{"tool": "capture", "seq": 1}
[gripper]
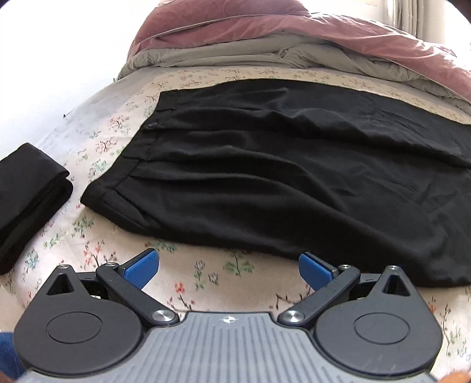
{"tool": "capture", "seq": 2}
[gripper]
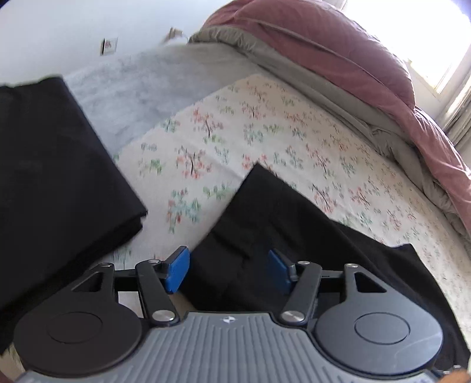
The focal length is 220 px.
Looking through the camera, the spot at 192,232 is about 226 millimeters away.
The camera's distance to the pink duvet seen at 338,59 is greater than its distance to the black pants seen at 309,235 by 252 millimeters.
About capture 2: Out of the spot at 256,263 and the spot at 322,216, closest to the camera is the spot at 256,263.
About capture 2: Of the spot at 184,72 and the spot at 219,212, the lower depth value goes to the spot at 219,212.
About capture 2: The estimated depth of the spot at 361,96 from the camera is 498 millimeters.
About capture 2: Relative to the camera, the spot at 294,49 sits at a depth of 535 millimeters.
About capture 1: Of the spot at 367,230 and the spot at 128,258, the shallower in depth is the spot at 367,230.
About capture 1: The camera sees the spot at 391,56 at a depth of 443 millimeters.
